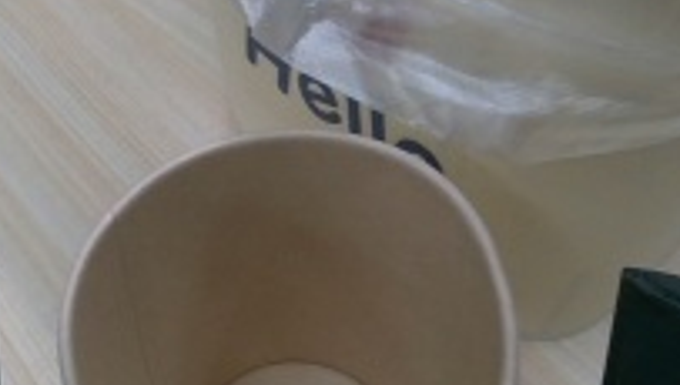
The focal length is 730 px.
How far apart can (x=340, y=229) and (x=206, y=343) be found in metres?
0.046

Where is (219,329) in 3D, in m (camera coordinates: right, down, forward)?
(-0.029, 0.033, 0.172)

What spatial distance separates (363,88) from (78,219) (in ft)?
0.428

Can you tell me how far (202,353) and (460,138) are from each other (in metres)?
0.082

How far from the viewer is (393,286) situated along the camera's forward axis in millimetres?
158

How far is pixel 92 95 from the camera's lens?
25.9cm

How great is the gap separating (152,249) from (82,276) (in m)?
0.021

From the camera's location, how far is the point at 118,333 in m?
0.134

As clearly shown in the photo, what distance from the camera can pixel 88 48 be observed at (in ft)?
0.902

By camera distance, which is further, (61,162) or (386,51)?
(61,162)

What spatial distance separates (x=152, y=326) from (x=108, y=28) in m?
0.172

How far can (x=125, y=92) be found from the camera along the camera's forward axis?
0.261 metres

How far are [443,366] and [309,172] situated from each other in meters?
0.048

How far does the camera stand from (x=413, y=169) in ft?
0.438

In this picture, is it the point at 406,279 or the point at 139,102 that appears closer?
the point at 406,279

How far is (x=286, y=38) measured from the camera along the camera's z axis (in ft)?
0.428

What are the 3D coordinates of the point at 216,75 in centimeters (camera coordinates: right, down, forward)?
(-4.6, -4.3, 26.6)

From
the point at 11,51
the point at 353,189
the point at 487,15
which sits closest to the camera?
the point at 487,15

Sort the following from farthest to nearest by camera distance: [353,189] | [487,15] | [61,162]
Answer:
[61,162] > [353,189] > [487,15]

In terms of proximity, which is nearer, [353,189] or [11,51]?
[353,189]

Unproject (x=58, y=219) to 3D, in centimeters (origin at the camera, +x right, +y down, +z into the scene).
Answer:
(-9.0, 0.8, 22.4)

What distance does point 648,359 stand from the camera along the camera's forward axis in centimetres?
9.1

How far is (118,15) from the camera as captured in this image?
0.943ft
